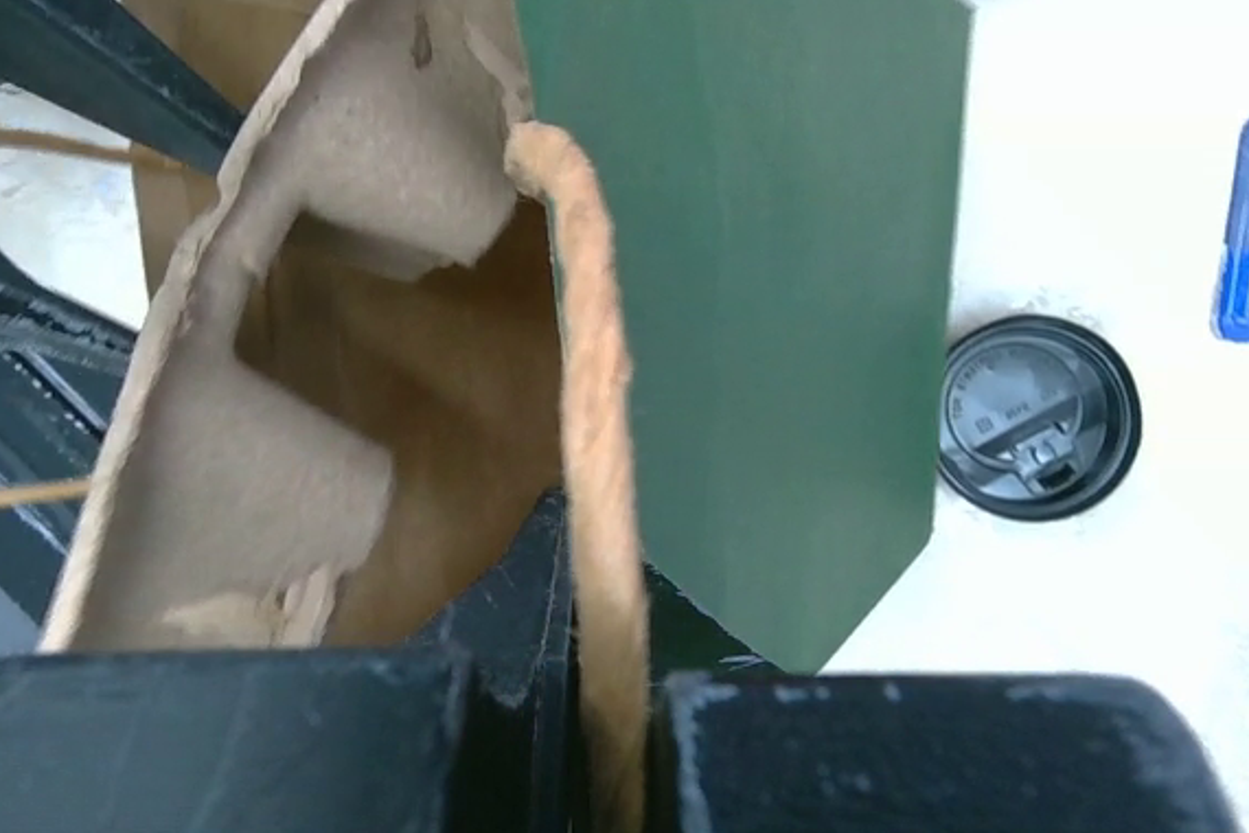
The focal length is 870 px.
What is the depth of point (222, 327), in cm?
12.6
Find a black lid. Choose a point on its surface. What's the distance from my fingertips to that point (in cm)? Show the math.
Where the fingertips would meet: at (581, 507), depth ≈ 14.9 cm
Black lid: at (1039, 417), depth ≈ 39.9 cm
Ahead = object depth - fingertip depth = 39.9 - 14.9 = 25.0 cm
Right of the fingertips ≈ 21.1 cm
Down from the fingertips ≈ -1.1 cm
Total distance = √(ahead² + right² + down²) = √(25.0² + 21.1² + (-1.1)²) = 32.7 cm
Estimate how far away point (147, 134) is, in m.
0.150
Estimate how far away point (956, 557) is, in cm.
43.2
